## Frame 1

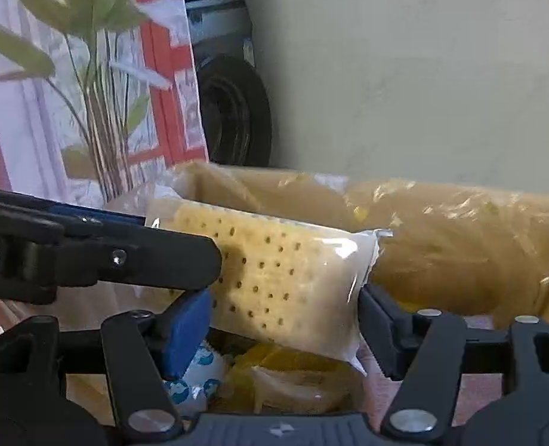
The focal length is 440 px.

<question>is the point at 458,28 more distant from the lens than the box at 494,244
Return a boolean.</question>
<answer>True</answer>
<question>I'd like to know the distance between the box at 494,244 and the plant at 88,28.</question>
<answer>Roughly 58cm</answer>
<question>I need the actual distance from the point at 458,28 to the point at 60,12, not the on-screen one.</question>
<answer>Roughly 100cm</answer>
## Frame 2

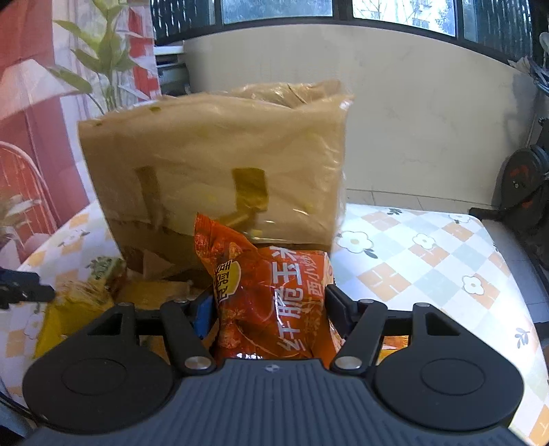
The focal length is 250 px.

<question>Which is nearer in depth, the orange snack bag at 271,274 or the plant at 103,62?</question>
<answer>The orange snack bag</answer>
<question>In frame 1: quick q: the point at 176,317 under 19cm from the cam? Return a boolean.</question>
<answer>True</answer>
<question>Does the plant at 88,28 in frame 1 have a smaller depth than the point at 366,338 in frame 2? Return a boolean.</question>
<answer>False</answer>
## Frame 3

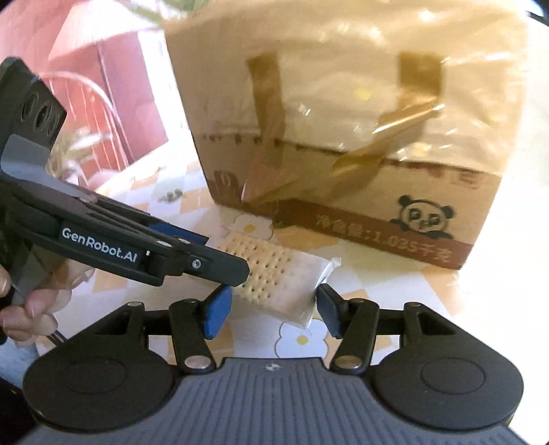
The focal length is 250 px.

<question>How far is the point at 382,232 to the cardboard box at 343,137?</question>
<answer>Roughly 9cm</answer>
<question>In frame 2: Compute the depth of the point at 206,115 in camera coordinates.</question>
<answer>Roughly 18cm</answer>
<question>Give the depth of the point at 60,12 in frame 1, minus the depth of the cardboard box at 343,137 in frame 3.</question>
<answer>35cm</answer>
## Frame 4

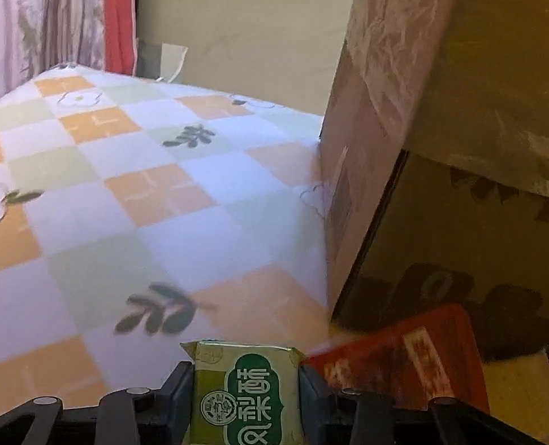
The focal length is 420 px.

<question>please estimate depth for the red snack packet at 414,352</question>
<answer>Roughly 16cm</answer>
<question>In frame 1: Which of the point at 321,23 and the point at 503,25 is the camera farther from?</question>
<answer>The point at 321,23</answer>
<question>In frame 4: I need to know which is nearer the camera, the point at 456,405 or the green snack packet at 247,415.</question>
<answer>The point at 456,405</answer>
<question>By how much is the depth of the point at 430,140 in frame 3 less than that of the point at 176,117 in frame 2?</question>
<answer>5cm</answer>
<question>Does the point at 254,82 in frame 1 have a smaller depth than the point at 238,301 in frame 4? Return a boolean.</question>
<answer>False</answer>
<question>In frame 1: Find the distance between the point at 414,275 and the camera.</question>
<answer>Roughly 28cm</answer>
